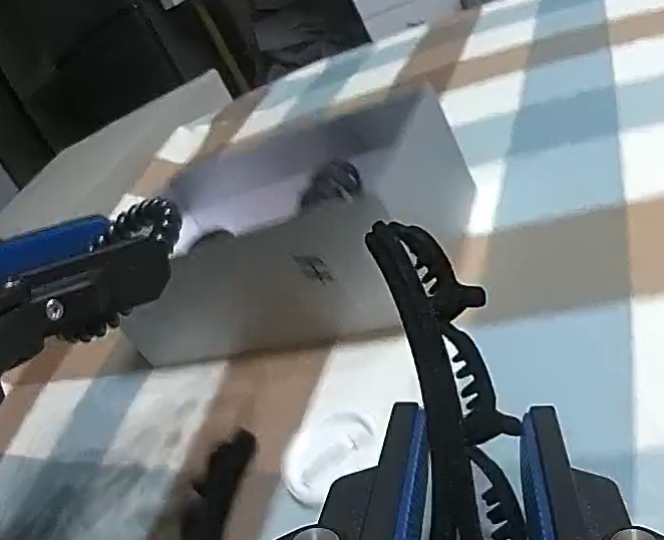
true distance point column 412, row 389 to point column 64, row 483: 20.8 cm
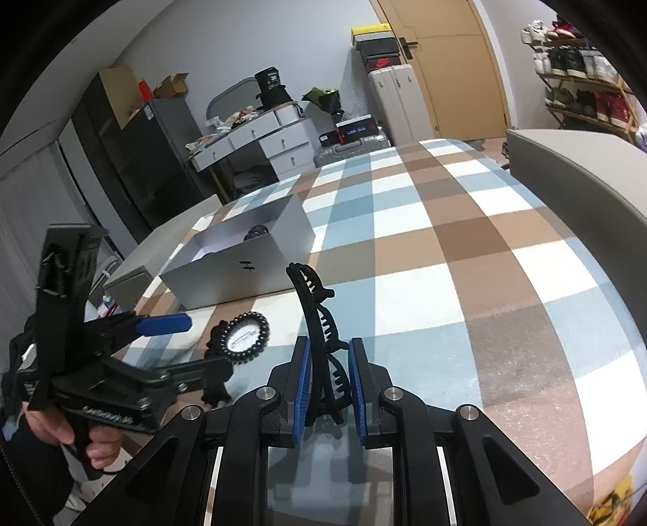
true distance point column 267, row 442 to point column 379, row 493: 7.8 cm
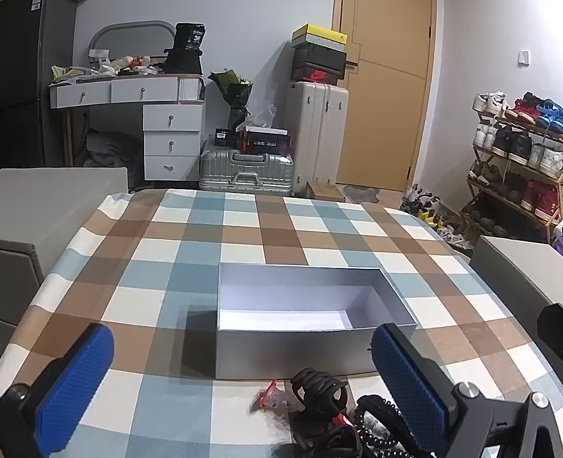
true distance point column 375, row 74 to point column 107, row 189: 218.1 cm
